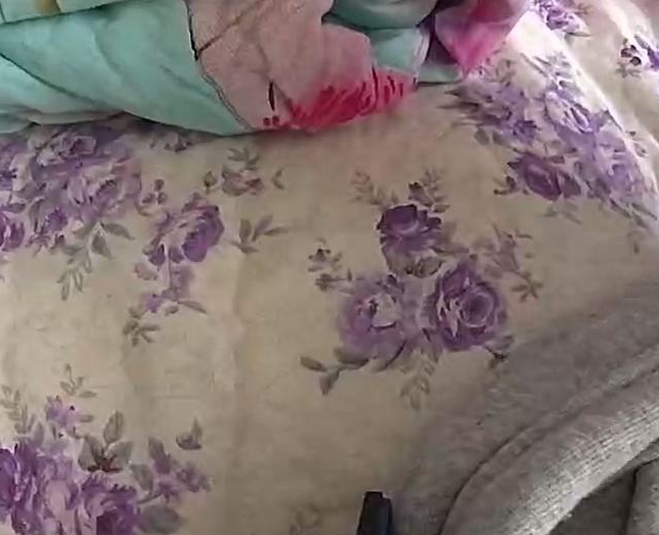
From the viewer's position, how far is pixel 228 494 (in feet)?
0.420

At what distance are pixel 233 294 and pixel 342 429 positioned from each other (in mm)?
42

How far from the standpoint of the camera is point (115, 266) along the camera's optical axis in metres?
0.155

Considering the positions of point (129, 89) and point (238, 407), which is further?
point (129, 89)

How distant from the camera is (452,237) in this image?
159 mm

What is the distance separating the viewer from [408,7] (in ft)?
0.564

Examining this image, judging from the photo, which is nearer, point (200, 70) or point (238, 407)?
point (238, 407)

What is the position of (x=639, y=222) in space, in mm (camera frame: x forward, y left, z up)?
(176, -94, 16)

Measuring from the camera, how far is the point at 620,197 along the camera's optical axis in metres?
0.179

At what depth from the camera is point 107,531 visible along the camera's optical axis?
122 mm

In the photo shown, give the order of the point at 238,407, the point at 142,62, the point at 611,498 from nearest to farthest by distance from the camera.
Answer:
the point at 611,498 → the point at 238,407 → the point at 142,62

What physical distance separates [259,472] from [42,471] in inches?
2.00

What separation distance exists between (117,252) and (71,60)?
5.6 cm

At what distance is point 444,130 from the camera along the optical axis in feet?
0.589

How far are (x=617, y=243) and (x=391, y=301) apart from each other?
7.0 cm

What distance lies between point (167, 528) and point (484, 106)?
14.7cm

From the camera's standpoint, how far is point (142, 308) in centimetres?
14.9

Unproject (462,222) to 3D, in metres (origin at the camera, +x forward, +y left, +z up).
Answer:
(0.162, -0.034, 0.012)

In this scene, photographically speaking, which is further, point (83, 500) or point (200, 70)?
point (200, 70)

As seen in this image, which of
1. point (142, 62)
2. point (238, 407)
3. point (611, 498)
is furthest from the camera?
point (142, 62)

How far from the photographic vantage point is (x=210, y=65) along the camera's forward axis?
0.162m

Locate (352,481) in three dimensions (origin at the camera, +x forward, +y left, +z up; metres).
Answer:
(0.130, -0.004, -0.046)
